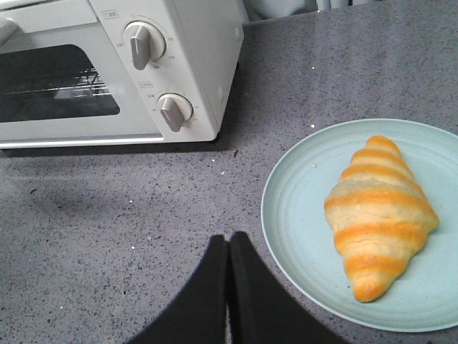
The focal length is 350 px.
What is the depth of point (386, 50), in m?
0.463
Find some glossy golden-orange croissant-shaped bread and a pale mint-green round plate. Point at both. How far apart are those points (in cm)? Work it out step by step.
Glossy golden-orange croissant-shaped bread: pixel (381, 215), depth ≈ 26.5 cm
Pale mint-green round plate: pixel (420, 302), depth ≈ 25.7 cm
Offset across the image ≈ 6.7 cm
Depth offset = 26.5 − 25.7 = 0.8 cm
Total distance = √(offset across the image² + depth offset²) = √(6.7² + 0.8²) = 6.7 cm
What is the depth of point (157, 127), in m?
0.390
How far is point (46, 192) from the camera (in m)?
0.435
